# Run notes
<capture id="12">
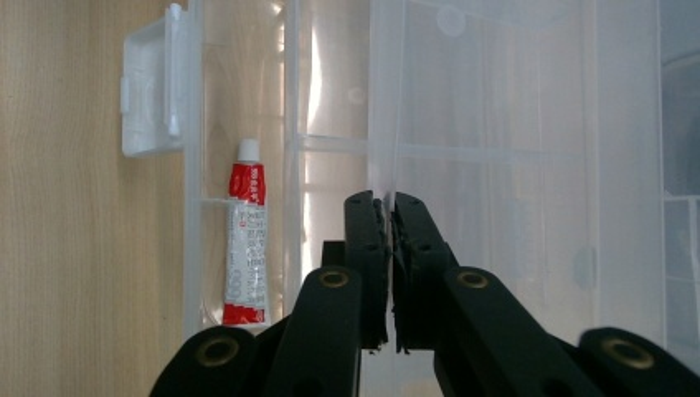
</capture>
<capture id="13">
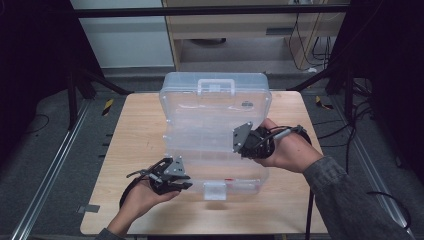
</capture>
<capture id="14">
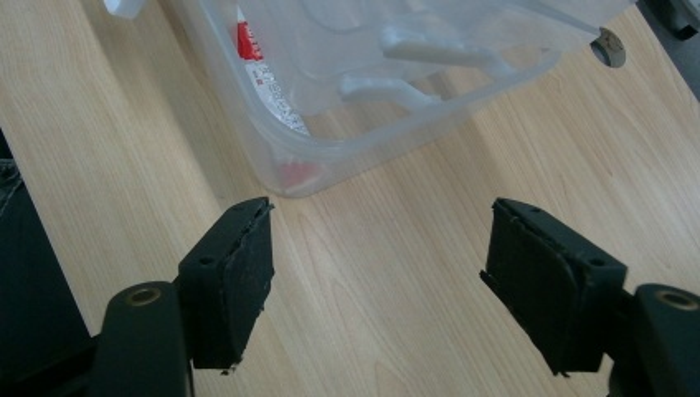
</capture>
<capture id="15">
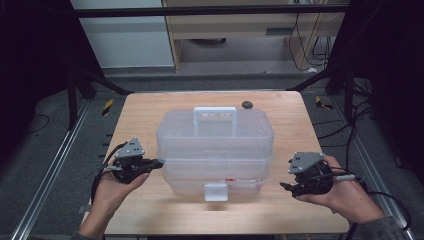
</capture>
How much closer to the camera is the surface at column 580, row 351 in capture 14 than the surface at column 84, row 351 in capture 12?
0.155 metres
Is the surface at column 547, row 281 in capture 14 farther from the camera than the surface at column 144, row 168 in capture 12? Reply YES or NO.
NO
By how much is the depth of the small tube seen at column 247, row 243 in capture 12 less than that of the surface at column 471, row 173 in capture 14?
0.040 metres
